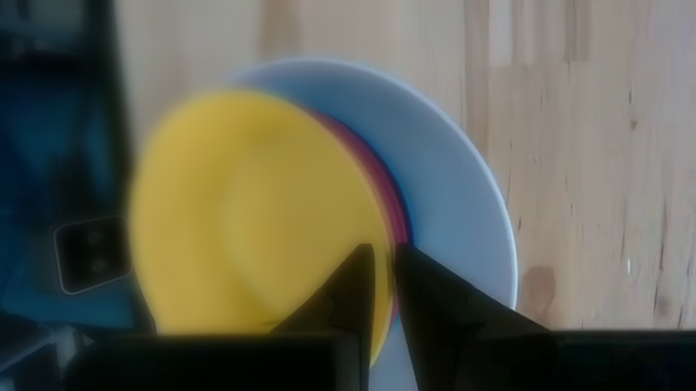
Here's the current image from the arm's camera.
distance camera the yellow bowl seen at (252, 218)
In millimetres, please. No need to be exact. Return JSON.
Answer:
{"result_mm": 157}
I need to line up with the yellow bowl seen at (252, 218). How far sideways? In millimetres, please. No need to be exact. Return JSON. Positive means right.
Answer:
{"right_mm": -56}
